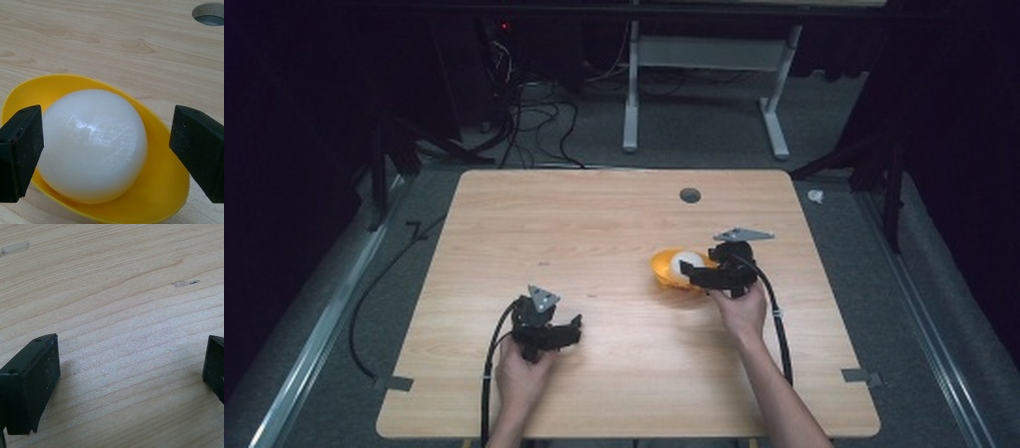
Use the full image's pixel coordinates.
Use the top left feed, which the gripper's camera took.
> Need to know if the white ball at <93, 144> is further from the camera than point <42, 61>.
Nope.
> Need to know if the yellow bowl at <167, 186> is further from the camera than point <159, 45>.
Nope.
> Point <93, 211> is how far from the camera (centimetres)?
Approximately 11.1 centimetres.
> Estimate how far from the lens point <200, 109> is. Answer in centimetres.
Approximately 18.9 centimetres.
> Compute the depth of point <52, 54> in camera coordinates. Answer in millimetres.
Approximately 245 millimetres.
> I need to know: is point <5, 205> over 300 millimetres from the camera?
Nope.
